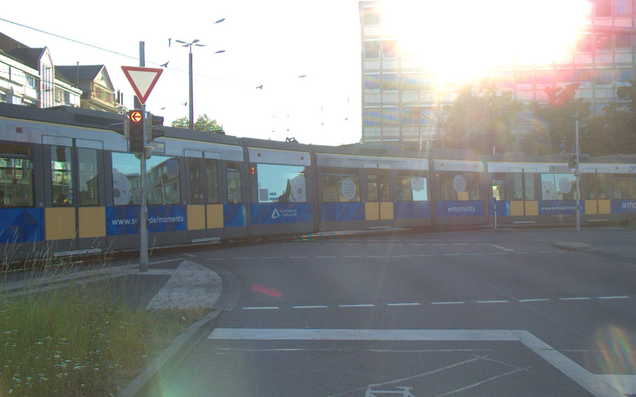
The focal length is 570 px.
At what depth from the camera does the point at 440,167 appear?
2473 centimetres

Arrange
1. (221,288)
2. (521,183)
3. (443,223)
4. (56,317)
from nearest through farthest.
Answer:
(56,317) → (221,288) → (443,223) → (521,183)

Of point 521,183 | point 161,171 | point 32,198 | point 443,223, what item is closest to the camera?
point 32,198

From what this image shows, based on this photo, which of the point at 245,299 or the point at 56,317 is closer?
the point at 56,317

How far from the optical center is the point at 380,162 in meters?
22.5

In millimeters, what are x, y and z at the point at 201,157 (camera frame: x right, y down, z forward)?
(-3296, -1114, 16305)

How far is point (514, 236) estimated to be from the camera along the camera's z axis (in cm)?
2117

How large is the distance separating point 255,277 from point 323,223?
31.8 feet

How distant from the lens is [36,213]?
11.8m

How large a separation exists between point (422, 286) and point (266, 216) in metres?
9.43

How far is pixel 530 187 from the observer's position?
87.4ft

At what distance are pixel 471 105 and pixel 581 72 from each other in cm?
1308

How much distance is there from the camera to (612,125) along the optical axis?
163 feet

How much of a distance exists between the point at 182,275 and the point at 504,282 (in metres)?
6.09

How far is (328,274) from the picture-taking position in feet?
37.7

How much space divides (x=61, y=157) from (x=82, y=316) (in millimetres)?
8258

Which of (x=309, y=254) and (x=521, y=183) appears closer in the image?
(x=309, y=254)

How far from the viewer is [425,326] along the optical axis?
272 inches

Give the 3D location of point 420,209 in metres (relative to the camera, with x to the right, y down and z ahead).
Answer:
(4.29, 0.45, 23.89)

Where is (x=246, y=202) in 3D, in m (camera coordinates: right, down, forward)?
(-2.23, 0.10, 17.98)

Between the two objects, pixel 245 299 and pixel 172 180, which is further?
pixel 172 180

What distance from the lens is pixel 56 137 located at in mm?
12296

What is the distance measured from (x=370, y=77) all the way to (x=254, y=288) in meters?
47.5
